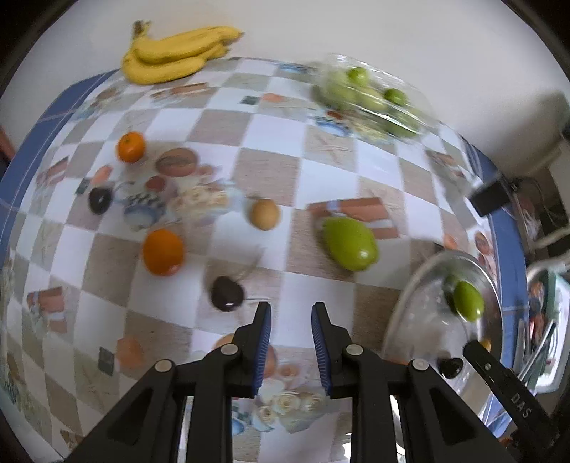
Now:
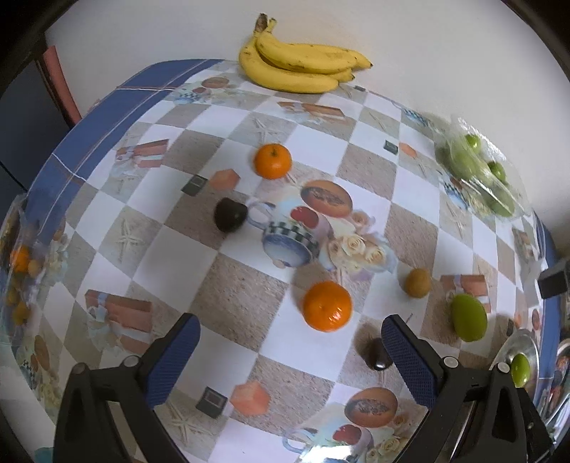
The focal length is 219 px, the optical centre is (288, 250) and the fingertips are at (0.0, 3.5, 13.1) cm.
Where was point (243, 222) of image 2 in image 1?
[110, 203]
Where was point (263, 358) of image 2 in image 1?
[131, 312]
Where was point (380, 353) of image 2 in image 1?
[223, 292]
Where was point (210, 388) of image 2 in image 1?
[102, 348]
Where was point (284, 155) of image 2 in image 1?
[137, 139]
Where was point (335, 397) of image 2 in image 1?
[198, 345]
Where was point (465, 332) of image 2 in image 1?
[346, 259]
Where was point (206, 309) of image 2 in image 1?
[91, 280]
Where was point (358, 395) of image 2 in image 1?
[221, 341]
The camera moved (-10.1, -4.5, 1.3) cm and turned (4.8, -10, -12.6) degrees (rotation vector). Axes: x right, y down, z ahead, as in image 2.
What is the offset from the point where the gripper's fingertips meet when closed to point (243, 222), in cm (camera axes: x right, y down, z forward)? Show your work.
Match in image 1: (110, 203)
Lens distortion: too large to triangulate
Depth ≈ 18.1 cm
Right of the camera ≈ -3.9 cm
Down from the camera ≈ -2.4 cm
Offset = (right, down, depth) − fingertips = (-3.9, -2.4, 18.1) − (0.0, 3.5, 13.1) = (-3.9, -5.9, 5.0) cm
Between the fingers? no
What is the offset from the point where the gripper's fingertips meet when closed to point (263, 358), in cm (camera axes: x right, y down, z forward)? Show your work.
Match in image 1: (131, 312)
Lens distortion: too large to triangulate
Depth ≈ 15.5 cm
Right of the camera ≈ -2.0 cm
Down from the camera ≈ 8.3 cm
Offset = (right, down, depth) − fingertips = (-2.0, 8.3, 15.5) − (0.0, 3.5, 13.1) = (-2.0, 4.8, 2.4) cm
Between the fingers? no
